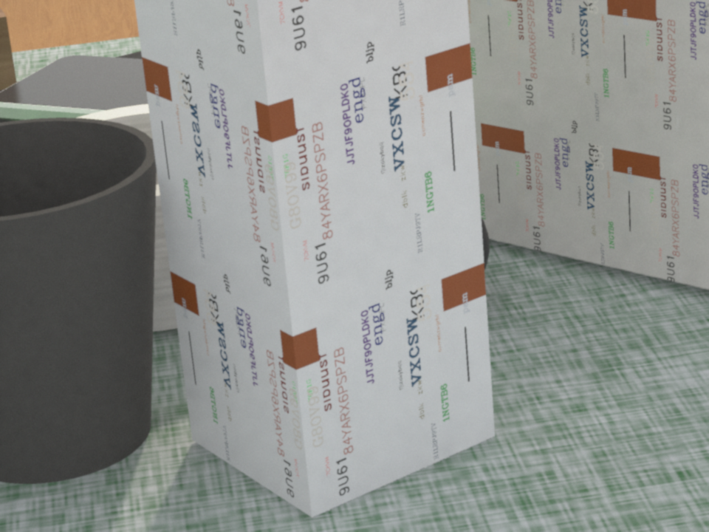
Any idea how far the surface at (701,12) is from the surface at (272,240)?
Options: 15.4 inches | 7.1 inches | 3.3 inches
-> 7.1 inches
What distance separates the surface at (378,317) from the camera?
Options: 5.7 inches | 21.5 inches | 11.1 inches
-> 21.5 inches
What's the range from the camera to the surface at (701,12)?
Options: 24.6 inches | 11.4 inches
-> 24.6 inches
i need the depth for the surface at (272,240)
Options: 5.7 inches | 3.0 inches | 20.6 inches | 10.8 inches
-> 20.6 inches
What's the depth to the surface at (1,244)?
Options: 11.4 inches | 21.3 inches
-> 21.3 inches
